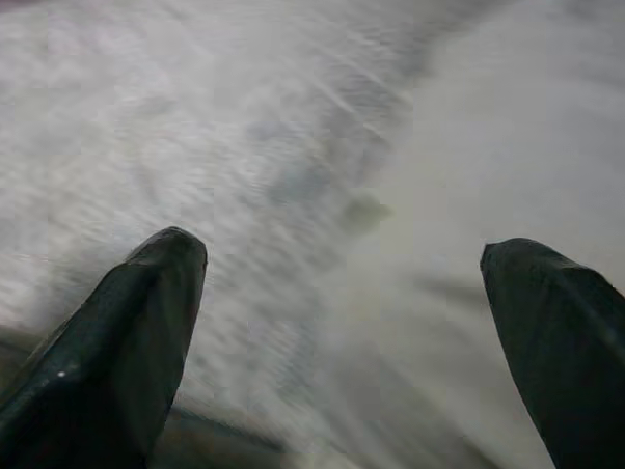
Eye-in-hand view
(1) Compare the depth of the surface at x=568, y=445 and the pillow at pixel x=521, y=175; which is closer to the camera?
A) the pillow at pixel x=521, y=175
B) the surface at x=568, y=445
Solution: B
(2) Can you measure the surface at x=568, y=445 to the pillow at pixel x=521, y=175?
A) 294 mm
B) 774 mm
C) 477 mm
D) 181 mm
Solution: D
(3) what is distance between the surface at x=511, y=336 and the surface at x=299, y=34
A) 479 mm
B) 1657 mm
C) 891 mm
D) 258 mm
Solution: C
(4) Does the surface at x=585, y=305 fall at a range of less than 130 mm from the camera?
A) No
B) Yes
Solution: B
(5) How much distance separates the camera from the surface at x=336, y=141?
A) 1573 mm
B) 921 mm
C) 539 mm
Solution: C
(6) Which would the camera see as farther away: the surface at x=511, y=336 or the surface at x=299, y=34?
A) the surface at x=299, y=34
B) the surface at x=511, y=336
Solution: A
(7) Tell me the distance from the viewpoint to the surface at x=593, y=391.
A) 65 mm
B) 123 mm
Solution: A
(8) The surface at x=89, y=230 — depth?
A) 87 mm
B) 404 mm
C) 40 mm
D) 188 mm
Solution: B
